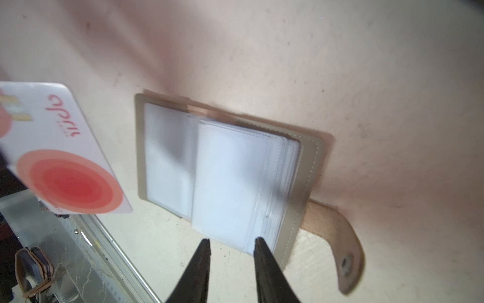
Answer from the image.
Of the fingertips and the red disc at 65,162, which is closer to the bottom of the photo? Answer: the fingertips
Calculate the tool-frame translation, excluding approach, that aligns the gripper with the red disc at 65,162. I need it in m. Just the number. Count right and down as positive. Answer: (-0.094, -0.039)
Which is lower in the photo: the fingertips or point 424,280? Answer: point 424,280
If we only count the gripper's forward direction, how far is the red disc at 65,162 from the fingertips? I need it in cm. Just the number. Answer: 2.3
